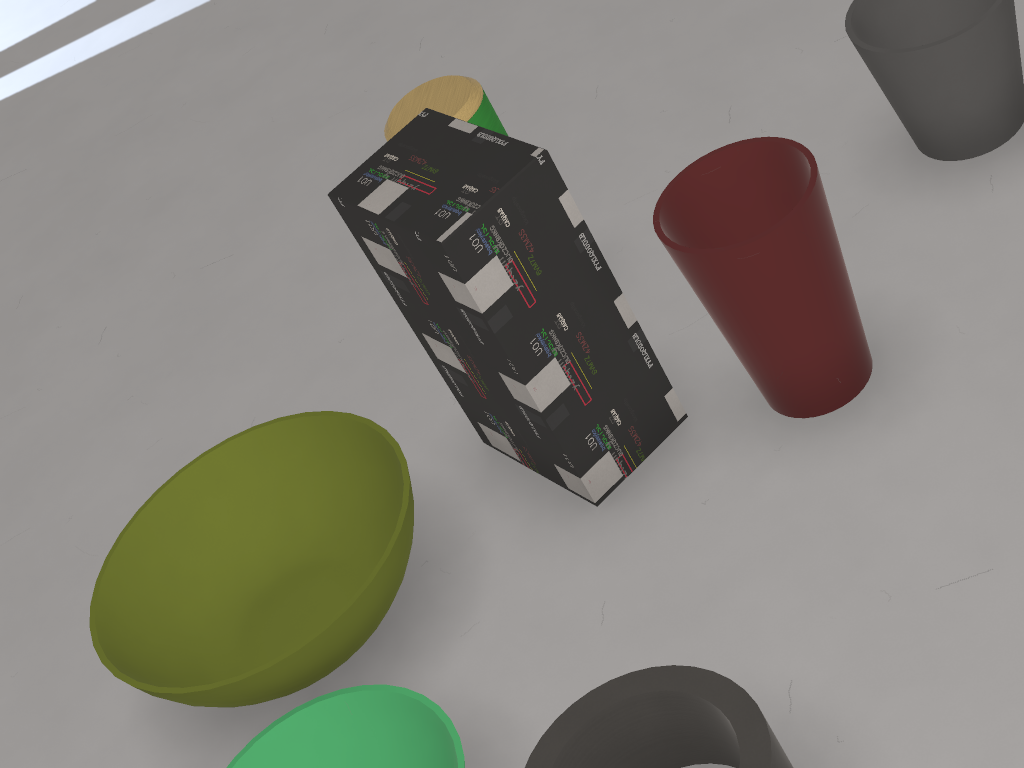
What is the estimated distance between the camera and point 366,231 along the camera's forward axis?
0.84 metres

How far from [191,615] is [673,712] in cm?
29.1

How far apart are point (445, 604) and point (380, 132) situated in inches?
16.75

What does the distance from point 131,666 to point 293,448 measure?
13.4 cm

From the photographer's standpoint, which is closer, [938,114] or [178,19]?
[938,114]

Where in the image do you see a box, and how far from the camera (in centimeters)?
(511, 300), 81.1 centimeters

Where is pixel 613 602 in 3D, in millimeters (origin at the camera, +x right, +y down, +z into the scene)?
(44, 95, 832)

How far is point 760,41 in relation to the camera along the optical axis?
3.603ft

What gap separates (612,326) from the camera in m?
0.85

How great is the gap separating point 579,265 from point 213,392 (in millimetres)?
326

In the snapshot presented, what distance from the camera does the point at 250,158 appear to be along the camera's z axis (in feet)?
4.13

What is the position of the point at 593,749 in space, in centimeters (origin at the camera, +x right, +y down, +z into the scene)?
(3.1, 13.9, 73.3)

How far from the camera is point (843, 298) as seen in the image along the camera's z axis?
2.720 feet

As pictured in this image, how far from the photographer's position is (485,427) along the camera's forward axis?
924 millimetres

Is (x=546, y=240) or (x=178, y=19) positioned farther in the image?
(x=178, y=19)

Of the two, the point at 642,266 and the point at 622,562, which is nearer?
the point at 622,562

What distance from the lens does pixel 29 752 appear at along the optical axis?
0.93 meters

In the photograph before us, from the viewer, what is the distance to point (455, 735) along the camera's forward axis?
0.77 metres
